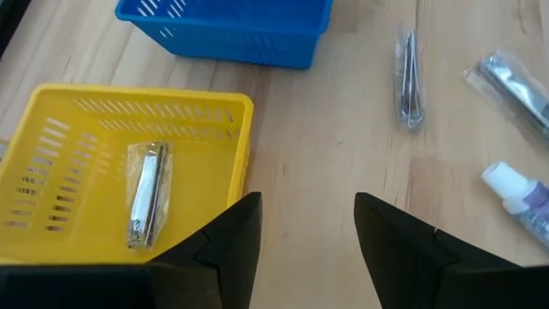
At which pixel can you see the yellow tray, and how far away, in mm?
(41, 163), 204 mm

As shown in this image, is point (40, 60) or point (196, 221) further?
point (40, 60)

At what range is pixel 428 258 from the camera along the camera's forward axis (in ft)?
0.197

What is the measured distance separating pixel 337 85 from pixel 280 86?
0.149ft

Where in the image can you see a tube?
(538,204)

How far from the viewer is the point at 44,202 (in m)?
0.208

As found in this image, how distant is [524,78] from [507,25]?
4.9 cm

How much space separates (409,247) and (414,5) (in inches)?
9.81

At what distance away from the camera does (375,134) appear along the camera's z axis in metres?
0.215

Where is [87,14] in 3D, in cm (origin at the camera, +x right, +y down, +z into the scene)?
(-18.8, -14.1, 30.2)

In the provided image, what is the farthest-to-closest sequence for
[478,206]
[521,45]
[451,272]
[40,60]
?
[40,60]
[521,45]
[478,206]
[451,272]

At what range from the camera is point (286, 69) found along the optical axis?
0.245m

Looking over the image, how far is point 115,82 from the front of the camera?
0.880ft

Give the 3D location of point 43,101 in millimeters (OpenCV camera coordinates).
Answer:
(-155, -36, 202)

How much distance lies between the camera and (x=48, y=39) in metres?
0.299

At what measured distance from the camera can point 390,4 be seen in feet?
0.824

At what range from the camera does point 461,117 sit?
21.0cm

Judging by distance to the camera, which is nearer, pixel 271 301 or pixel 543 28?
pixel 271 301

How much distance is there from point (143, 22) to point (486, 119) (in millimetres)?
253
